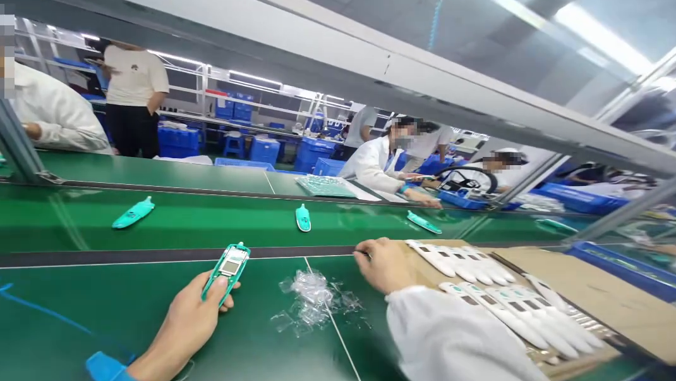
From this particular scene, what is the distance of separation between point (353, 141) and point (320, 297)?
2771mm

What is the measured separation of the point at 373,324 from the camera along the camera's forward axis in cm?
33.5

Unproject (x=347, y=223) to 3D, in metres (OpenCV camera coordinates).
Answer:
(0.064, 0.327, 1.493)

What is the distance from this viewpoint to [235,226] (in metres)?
1.31

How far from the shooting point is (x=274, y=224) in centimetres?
135.5

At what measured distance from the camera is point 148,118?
1564 mm

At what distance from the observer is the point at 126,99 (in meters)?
1.34

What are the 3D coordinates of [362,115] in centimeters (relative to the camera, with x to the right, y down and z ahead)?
(27.9, -124.6, 276.1)

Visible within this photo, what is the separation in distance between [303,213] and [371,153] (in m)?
0.74

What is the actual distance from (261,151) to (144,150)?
1.59m

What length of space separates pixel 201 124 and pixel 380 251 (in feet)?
12.51

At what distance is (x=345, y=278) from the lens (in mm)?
421

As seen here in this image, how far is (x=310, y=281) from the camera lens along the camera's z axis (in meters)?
0.37

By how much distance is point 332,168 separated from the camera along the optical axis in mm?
2189

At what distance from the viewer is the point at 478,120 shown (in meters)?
0.75

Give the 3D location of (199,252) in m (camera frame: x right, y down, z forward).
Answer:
(-0.277, 0.165, 0.332)

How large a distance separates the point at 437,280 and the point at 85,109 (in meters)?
1.33
